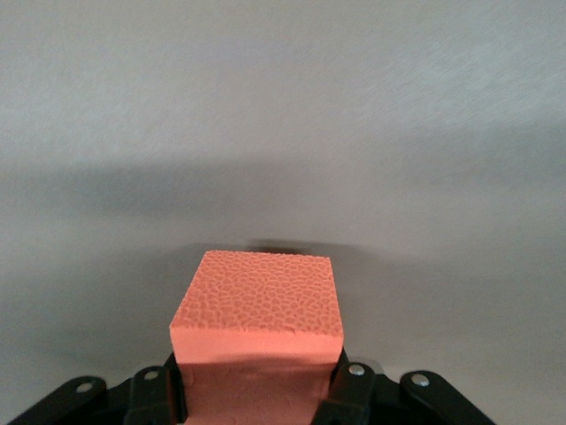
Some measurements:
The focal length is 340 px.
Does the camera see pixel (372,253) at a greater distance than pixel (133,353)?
no

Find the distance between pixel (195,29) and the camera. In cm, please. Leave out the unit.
16.8

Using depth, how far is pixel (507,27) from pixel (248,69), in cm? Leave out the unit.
12.2

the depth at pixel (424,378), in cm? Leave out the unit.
10.6

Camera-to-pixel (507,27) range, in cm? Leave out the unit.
15.6

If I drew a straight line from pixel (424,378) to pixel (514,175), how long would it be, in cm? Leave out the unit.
11.7

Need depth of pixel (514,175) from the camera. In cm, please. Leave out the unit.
16.8

